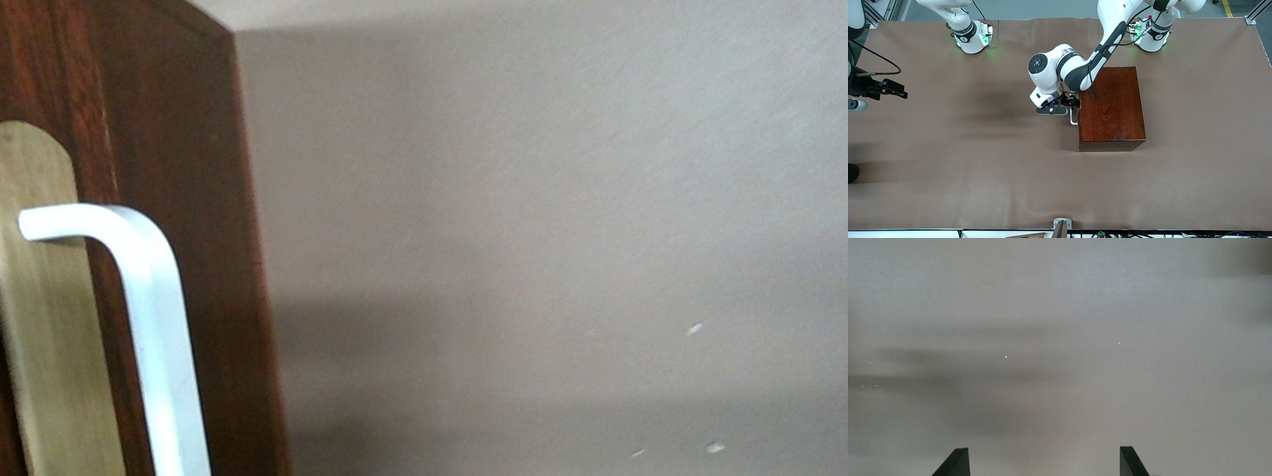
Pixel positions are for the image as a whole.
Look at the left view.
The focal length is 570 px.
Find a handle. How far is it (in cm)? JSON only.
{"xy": [174, 383], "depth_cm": 13.4}
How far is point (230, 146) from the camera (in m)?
0.261
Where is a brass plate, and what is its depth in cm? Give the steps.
Location: (50, 368)
Opposite edges: (4, 342), (99, 324)
Size in pixels = √((99 − 4)² + (342 − 324)²) = 97 px
True size ≈ 2.6 cm
Depth = focal length × true size / size in pixels = 570 × 2.6 / 97 = 15.3 cm
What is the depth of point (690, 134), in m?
0.233
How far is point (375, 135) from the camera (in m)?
0.263
